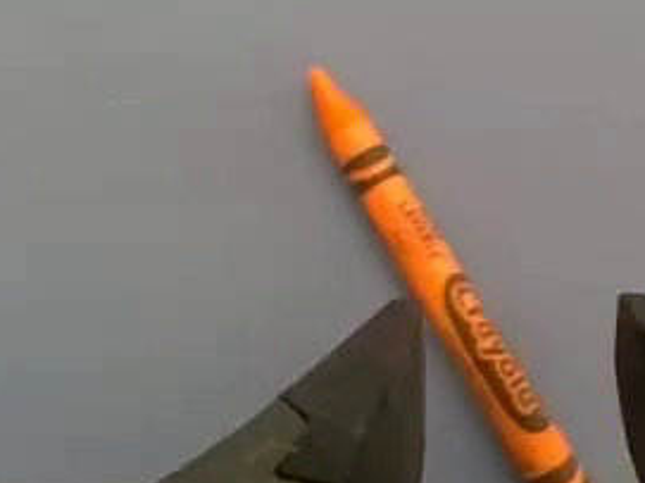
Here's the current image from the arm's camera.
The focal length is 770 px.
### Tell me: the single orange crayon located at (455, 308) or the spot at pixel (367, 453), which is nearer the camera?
The spot at pixel (367, 453)

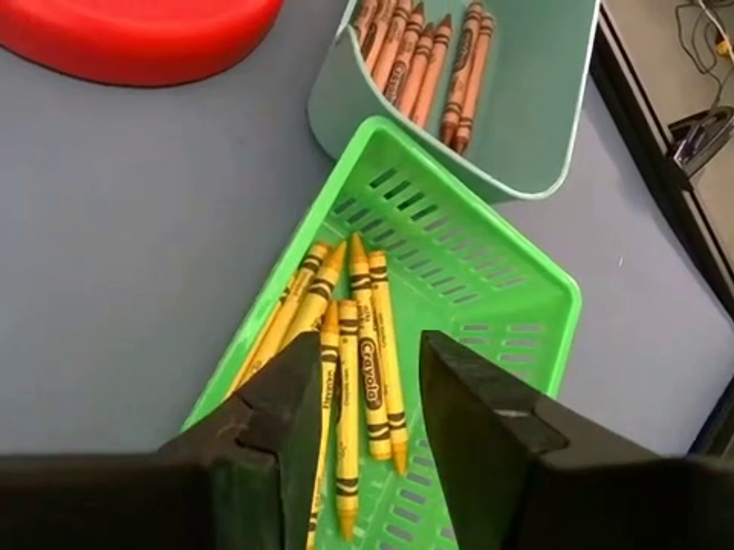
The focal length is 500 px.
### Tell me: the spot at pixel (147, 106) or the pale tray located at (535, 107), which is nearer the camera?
The spot at pixel (147, 106)

